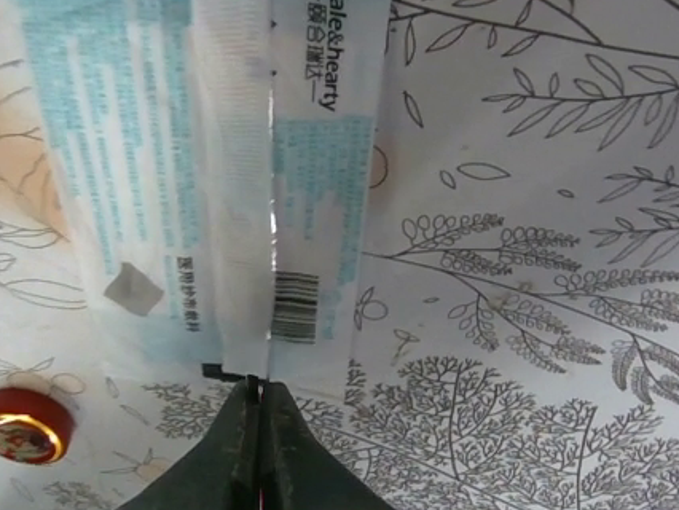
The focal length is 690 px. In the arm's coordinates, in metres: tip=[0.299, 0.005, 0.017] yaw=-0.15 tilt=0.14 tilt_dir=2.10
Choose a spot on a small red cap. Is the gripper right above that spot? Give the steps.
Small red cap: at (19, 423)
Going straight down, the gripper lands at: (266, 353)
Offset right in the image ≈ -0.064 m
Offset up in the image ≈ -0.029 m
Image right, in the arm's axes = (cos(yaw), sin(yaw)) = (cos(-0.15), sin(-0.15)) = (0.989, -0.149)
Image up, in the arm's axes = (-sin(yaw), cos(yaw)) = (0.149, 0.989)
Move = offset right × image right + offset up × image up = -0.064 × (0.989, -0.149) + (-0.029) × (0.149, 0.989) = (-0.068, -0.019) m
New position = tip + move = (0.299, 0.005) + (-0.068, -0.019) = (0.231, -0.014) m
Length of the move = √((-0.068)² + (-0.019)²) = 0.071 m
Lined up (within 0.02 m)? 0.071 ≥ 0.02, so no
